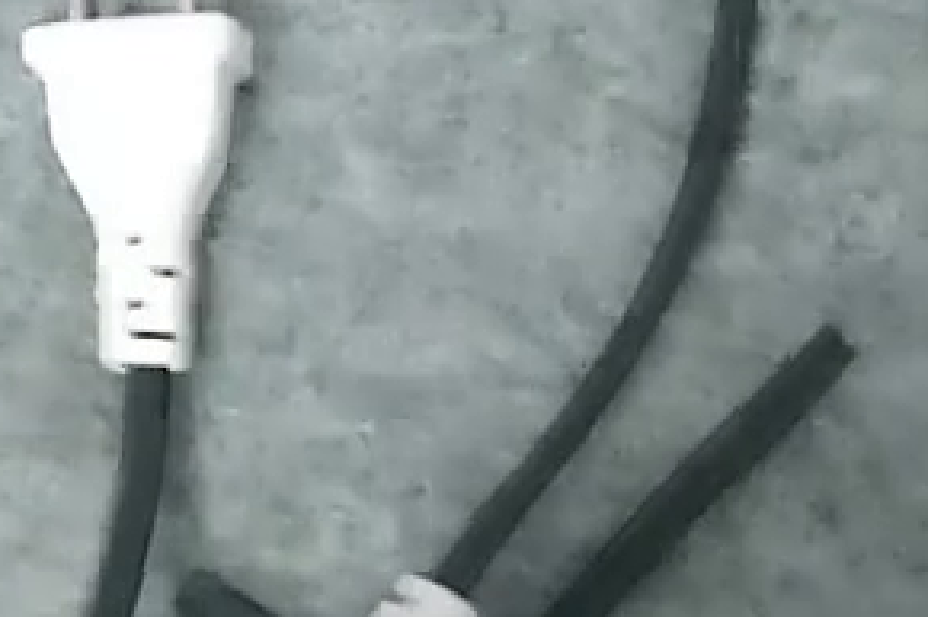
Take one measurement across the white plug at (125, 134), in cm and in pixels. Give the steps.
True size: about 2.0 cm
Edges: (49, 134), (228, 134)
Size in the image = 228 - 49 = 179 px
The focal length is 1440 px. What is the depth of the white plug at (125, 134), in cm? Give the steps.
Depth = focal length * true size / size in the image = 1440 * 2.0 / 179 = 16.1 cm
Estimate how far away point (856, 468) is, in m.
0.16
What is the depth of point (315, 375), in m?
0.17
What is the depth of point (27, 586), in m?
0.17
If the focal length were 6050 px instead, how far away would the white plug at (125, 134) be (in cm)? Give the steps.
Depth = focal length * true size / size in the image = 6050 * 2.0 / 179 = 67.6 cm
